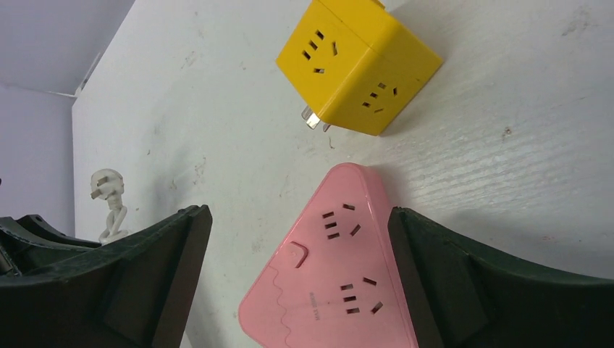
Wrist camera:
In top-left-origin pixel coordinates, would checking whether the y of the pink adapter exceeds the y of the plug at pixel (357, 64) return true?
yes
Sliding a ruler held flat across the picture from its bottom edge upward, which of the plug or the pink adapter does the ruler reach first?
the pink adapter
